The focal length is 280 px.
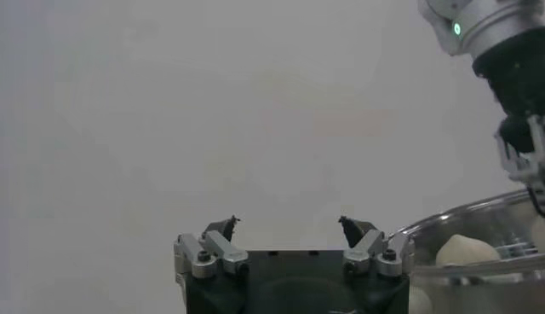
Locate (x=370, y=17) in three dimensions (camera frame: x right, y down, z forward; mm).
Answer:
(241, -351, 697)

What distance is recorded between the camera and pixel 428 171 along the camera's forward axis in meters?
0.663

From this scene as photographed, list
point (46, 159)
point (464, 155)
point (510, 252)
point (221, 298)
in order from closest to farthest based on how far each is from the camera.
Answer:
1. point (221, 298)
2. point (510, 252)
3. point (46, 159)
4. point (464, 155)

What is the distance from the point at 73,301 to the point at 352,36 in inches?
33.08

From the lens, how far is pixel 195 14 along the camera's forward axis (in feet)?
2.060

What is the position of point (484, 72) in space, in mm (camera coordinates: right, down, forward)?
(201, -82, 265)

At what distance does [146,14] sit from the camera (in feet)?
1.999

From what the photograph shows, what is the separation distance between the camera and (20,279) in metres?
0.538

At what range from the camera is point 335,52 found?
0.674 m

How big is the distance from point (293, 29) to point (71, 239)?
660 mm

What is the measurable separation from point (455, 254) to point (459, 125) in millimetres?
445

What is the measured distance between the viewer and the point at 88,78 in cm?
58.0

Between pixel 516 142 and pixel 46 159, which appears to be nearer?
pixel 516 142

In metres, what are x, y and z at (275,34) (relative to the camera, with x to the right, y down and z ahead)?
(0.004, -0.290, 0.657)

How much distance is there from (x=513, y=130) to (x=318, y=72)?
47.1 centimetres

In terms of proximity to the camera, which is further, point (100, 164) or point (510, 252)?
point (100, 164)

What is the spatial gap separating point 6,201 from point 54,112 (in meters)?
0.194

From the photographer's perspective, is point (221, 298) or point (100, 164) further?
point (100, 164)

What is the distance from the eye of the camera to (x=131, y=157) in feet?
1.921

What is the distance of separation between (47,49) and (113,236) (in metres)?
0.408

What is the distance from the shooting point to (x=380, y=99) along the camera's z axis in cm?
67.4

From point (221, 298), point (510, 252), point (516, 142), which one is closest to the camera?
point (221, 298)

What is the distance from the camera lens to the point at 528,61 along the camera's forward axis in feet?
0.785
